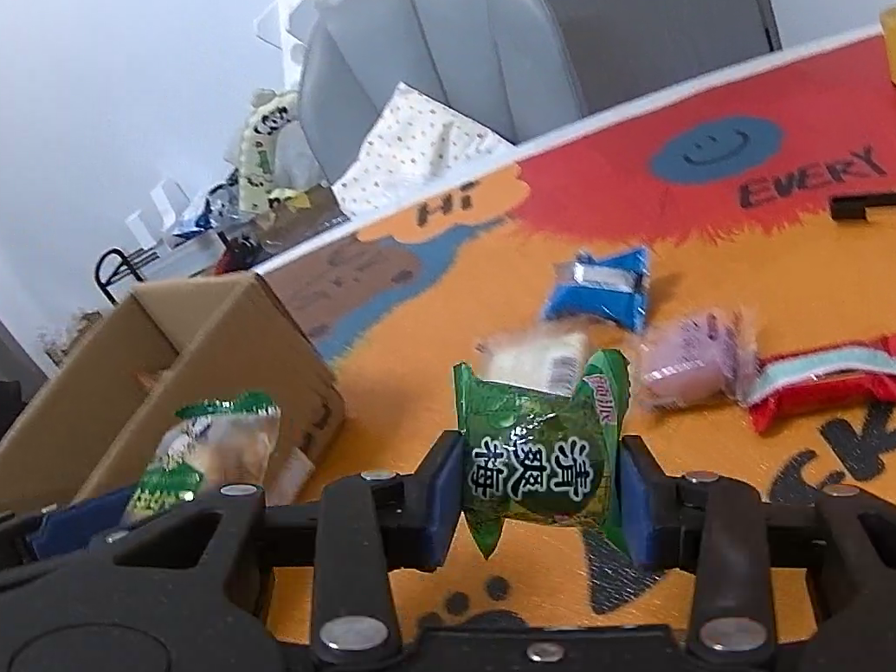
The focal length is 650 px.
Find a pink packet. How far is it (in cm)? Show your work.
Pixel: (688, 364)
Edges: (690, 315), (701, 404)
Size in the image = sqrt((701 - 690)^2 + (404 - 315)^2) = 90 px
True size ≈ 3.9 cm
Distance = focal length * true size / size in the image = 650 * 3.9 / 90 = 28.2 cm
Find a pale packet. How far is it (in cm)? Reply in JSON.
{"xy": [537, 351], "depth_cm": 29.6}
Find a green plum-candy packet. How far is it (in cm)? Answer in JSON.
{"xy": [538, 450], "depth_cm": 13.0}
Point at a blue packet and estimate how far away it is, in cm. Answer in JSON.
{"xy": [602, 286], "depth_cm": 32.5}
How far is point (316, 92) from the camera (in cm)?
103.2
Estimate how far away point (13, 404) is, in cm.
122.0
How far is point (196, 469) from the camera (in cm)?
17.1
